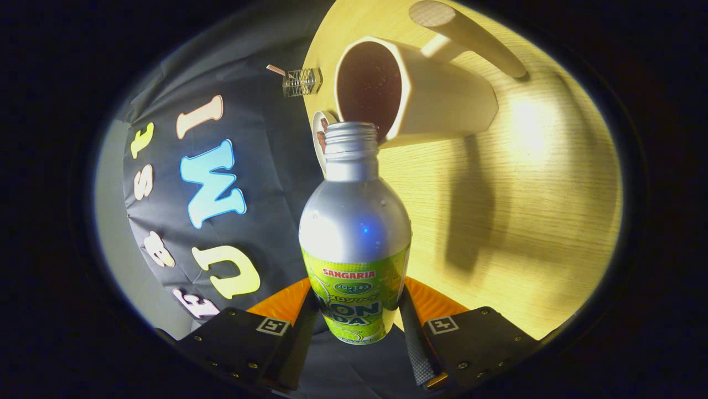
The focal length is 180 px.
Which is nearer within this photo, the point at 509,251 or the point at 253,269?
the point at 509,251

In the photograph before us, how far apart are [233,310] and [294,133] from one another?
0.731 meters

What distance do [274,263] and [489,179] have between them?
773 millimetres

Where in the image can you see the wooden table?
(525, 221)

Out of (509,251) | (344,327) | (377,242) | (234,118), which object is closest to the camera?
(377,242)

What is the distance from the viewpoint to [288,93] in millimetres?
419

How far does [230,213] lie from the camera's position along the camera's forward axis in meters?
0.591

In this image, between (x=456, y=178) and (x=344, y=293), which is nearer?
(x=344, y=293)

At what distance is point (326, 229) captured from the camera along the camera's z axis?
81mm

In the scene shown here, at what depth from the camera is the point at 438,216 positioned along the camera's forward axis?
0.213 m

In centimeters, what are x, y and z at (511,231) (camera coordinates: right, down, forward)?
(14.1, 2.6, 12.2)

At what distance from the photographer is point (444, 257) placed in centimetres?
22.3

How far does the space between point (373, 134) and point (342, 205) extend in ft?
0.141

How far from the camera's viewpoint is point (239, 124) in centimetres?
55.8

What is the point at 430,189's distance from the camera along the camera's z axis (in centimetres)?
21.2

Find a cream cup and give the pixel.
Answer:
[442,100]

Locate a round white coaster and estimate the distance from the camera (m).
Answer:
(319,136), 0.488 m

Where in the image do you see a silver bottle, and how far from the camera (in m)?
(354, 221), 0.079 m

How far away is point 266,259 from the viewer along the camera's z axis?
0.653m

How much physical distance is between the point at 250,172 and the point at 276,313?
2.250ft

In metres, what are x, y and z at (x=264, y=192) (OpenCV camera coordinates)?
(-0.370, -0.065, 0.631)
